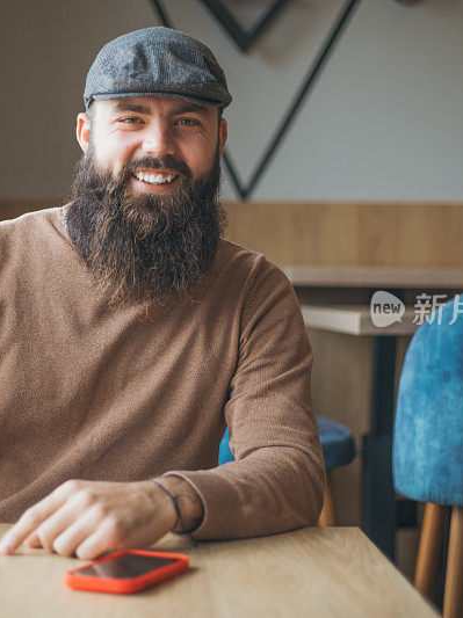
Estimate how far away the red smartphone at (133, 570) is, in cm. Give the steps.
Opposite edges: (66, 573), (184, 572)
Actual size parallel to the image plane ≈ 10.1 cm
Size in pixels = sqrt((184 - 66)^2 + (573 - 572)^2) = 118 px
Focal length ≈ 870 px
Distance = focal length * actual size / size in pixels = 870 * 10.1 / 118 = 74.5 cm
